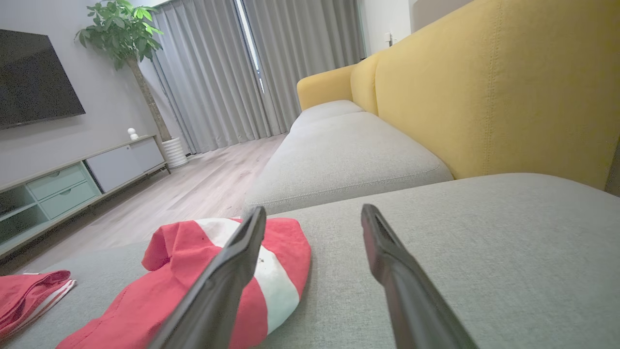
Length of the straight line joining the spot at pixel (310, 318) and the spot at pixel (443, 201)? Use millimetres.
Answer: approximately 272 mm
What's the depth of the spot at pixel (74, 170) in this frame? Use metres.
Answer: approximately 1.796 m
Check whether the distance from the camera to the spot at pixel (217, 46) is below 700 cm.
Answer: yes
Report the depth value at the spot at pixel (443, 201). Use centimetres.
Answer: approximately 36.6 cm
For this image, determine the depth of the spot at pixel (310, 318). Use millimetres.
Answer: approximately 219 mm
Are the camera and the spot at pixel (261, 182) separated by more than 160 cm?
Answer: no
